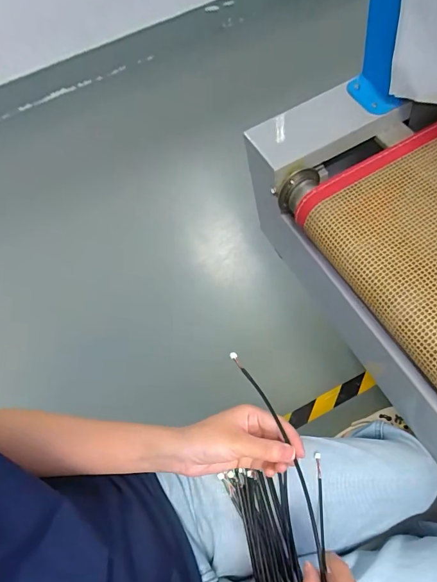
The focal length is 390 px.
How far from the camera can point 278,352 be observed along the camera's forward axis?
44.74 inches

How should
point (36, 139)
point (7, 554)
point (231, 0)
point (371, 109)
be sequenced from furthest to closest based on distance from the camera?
1. point (36, 139)
2. point (231, 0)
3. point (371, 109)
4. point (7, 554)

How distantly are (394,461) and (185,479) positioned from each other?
25.0cm

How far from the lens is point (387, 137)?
1.778ft

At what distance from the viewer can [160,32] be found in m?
1.713

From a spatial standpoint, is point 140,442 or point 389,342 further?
point 389,342

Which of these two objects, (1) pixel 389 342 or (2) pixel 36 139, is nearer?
(1) pixel 389 342

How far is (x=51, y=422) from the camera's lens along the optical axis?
1.229 feet

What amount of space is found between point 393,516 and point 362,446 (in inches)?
3.70

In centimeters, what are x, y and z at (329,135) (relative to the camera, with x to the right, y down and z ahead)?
(16.7, -21.4, 57.9)

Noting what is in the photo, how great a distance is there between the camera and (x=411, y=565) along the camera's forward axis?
1.136 ft

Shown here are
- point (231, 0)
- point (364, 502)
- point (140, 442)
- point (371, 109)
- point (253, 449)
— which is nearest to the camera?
point (253, 449)

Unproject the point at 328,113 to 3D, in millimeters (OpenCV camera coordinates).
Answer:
(156, -232, 553)

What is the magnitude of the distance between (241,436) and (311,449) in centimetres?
14.8

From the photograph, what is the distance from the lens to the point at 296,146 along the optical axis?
2.003ft

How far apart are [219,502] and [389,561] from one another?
7.93 inches

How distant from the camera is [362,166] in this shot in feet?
1.606

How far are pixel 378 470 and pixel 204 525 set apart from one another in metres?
0.213

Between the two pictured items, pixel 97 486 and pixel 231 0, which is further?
pixel 231 0

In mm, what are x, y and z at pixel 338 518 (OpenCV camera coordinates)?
(137, 260, 384)

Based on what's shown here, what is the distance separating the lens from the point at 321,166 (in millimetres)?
544

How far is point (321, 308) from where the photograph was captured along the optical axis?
1.051 meters

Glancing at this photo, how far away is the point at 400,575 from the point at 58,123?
2018mm
